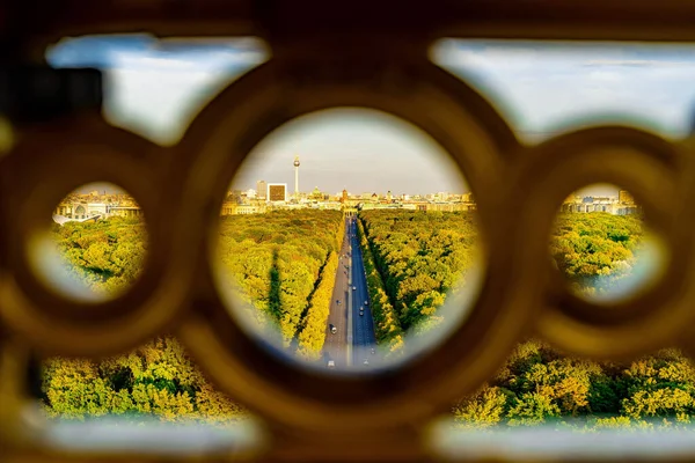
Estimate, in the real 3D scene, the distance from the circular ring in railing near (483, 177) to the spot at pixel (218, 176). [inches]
4.5 inches
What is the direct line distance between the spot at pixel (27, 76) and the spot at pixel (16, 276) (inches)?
3.5 inches
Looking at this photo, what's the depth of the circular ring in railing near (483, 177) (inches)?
17.2 inches
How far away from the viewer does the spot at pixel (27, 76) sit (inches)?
17.3 inches
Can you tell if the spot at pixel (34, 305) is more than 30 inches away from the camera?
nope
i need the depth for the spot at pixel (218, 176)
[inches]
17.2 inches
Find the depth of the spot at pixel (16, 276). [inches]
17.4 inches
